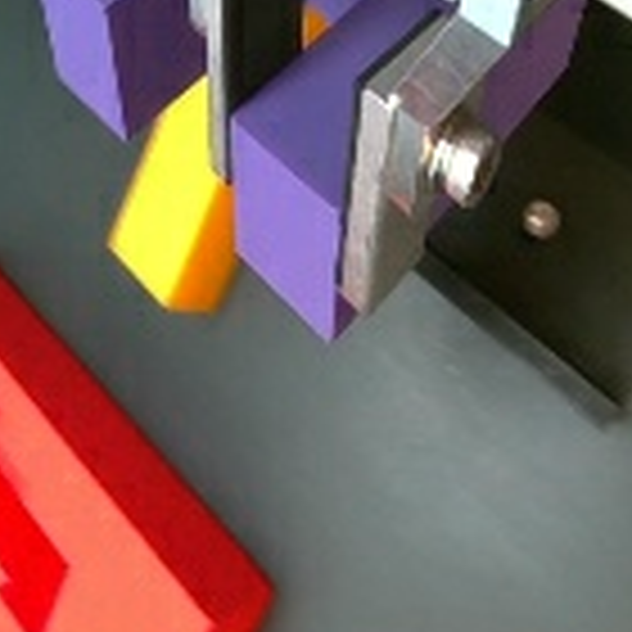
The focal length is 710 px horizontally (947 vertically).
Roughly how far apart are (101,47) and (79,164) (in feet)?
0.645

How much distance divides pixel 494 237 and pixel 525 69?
92 millimetres

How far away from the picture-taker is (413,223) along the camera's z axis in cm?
13.2

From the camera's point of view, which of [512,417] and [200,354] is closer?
[512,417]

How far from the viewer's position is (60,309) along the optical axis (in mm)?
358

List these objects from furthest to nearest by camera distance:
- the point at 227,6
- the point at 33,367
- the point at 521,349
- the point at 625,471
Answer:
the point at 33,367, the point at 625,471, the point at 521,349, the point at 227,6

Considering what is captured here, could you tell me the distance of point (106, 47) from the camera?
173 millimetres

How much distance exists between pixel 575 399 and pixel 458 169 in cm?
11.6

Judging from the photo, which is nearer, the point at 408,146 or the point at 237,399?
the point at 408,146

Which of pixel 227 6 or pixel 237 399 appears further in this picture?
pixel 237 399

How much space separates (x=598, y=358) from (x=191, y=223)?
0.155 m

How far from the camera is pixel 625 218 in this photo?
0.247 meters

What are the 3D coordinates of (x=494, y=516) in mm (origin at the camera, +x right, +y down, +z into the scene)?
(66, 56, 265)

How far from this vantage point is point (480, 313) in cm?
22.4

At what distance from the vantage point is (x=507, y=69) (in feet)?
0.550

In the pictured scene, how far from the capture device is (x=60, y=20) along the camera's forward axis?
181mm

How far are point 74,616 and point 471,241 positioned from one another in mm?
192

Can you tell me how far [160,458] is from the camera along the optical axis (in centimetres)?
32.3

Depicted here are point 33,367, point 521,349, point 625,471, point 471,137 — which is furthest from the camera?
point 33,367

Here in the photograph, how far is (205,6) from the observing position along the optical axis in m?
0.139

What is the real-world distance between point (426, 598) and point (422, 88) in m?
0.195

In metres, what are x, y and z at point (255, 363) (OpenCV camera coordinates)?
(-0.027, 0.016, 0.310)

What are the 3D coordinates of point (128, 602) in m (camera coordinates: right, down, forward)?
(-0.073, 0.083, 0.267)
